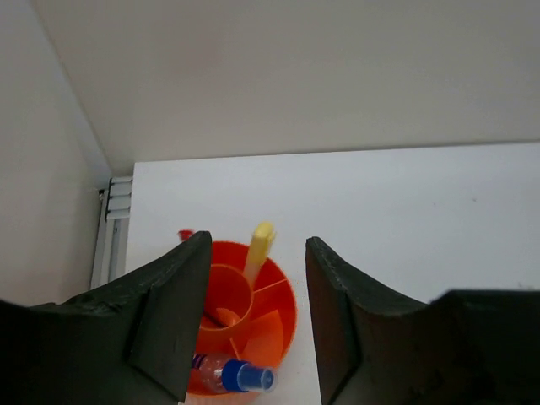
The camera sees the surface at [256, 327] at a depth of 361 mm.
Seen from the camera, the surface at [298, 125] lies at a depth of 558 mm.
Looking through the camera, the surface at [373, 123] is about 588 mm away.
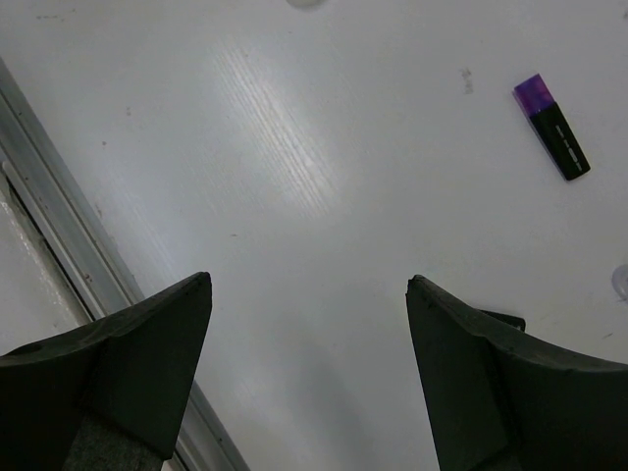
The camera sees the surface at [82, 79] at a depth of 385 mm.
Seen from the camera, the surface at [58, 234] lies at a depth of 397 mm.
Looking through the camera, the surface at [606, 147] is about 373 mm away.
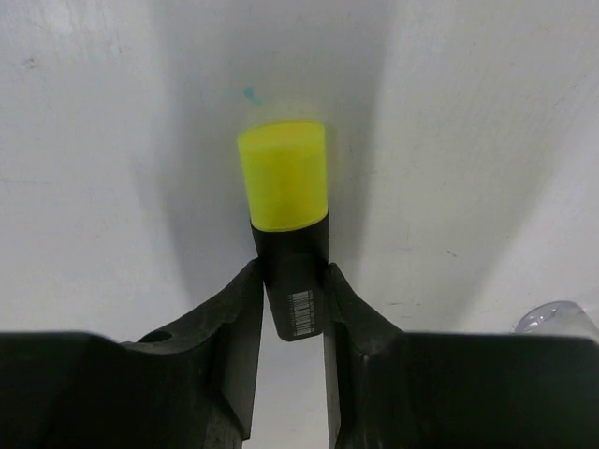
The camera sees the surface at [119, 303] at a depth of 167 mm.
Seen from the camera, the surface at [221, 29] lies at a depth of 96 mm.
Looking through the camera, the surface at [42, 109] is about 107 mm away.
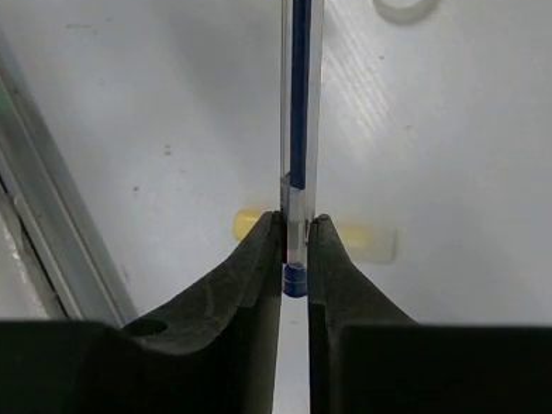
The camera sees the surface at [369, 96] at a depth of 402 mm.
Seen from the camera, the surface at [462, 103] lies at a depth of 387 mm.
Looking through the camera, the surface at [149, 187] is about 446 mm away.
